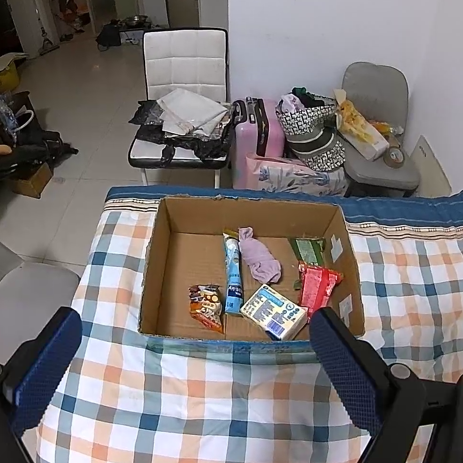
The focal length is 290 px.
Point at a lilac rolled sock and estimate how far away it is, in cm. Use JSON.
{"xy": [261, 257], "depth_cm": 52.5}
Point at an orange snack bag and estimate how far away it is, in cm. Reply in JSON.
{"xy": [206, 303], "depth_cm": 45.7}
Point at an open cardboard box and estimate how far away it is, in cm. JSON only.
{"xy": [158, 262], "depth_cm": 50.5}
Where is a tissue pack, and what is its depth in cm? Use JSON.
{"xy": [279, 312], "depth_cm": 43.3}
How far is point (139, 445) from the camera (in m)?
0.361
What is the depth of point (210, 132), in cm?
121.5
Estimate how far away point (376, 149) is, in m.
1.091
